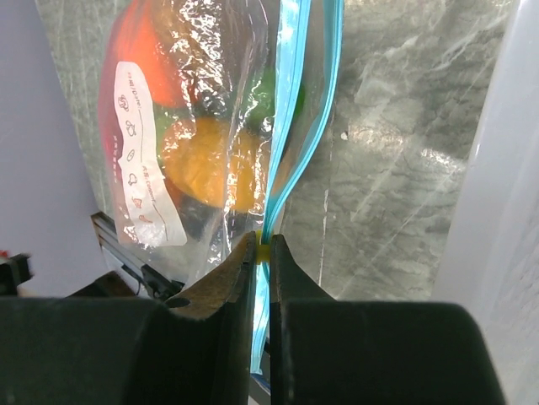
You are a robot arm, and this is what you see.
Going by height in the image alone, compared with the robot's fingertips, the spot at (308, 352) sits lower.
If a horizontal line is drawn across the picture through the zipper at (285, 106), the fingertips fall below it.
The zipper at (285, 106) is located 6.1 centimetres from the end effector's fingertips.
